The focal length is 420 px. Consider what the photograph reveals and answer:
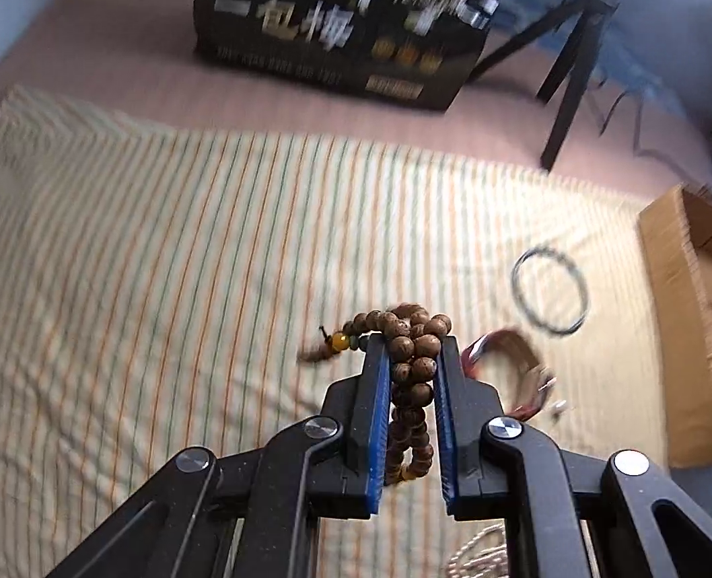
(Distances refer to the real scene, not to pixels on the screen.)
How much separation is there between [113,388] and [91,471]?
4.9 cm

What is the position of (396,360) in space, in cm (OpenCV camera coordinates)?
(1.1, 2.0, 11.3)

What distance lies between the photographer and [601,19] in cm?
24.7

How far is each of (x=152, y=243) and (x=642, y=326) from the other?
37.8cm

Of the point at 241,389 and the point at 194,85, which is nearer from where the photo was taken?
the point at 241,389

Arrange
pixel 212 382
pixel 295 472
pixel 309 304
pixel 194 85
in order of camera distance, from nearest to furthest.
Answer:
pixel 295 472
pixel 212 382
pixel 309 304
pixel 194 85

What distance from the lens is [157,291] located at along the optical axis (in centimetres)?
21.8

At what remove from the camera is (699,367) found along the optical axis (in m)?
0.23

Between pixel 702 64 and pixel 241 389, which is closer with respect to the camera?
pixel 241 389

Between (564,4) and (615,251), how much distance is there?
232 millimetres

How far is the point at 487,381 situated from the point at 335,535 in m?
0.13

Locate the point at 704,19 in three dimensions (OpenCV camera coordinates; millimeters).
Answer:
(1514, -1158, 1035)

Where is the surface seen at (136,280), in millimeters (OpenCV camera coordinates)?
(-128, -2, 217)

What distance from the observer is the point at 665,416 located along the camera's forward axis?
0.26 metres

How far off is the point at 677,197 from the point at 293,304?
0.34 m

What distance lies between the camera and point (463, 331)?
256mm

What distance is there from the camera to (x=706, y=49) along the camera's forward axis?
115.9 cm

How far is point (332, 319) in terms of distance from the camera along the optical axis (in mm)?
241

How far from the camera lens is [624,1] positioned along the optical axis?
3.687 feet

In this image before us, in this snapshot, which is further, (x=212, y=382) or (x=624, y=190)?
(x=624, y=190)

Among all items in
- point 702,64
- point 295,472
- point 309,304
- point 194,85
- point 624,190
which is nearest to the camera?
point 295,472

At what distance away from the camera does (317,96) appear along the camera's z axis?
0.32 metres

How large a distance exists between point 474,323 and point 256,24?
27.3 cm
